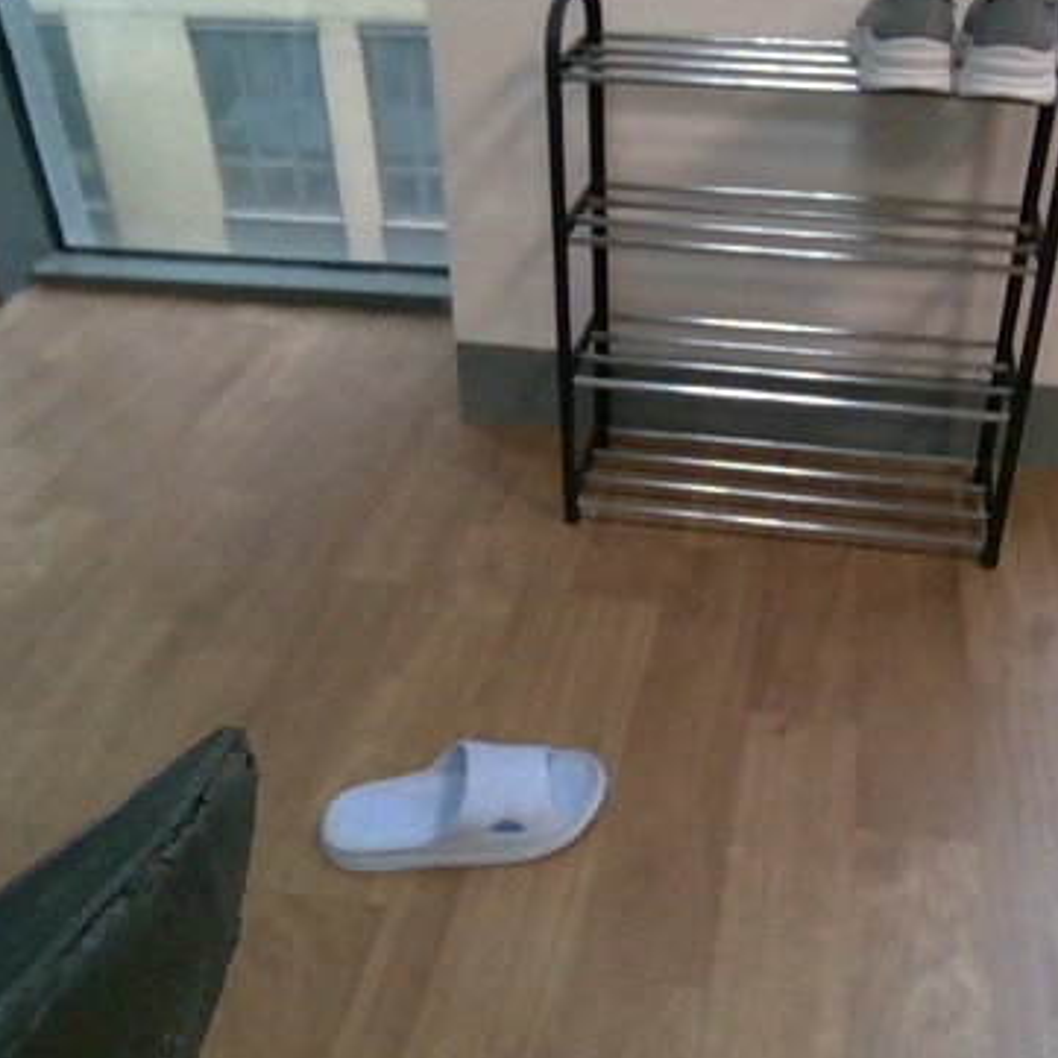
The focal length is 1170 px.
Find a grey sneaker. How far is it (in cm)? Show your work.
Location: (901, 39)
Opposite edges: (861, 13), (954, 17)
Size in pixels = sqrt((954 - 861)**2 + (17 - 13)**2) = 93 px
Actual size ~ 8.5 cm
Distance = focal length * actual size / size in pixels = 1170 * 8.5 / 93 = 106.9 cm
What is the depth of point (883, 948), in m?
0.81
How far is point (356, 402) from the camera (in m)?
1.53
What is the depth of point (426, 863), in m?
0.87
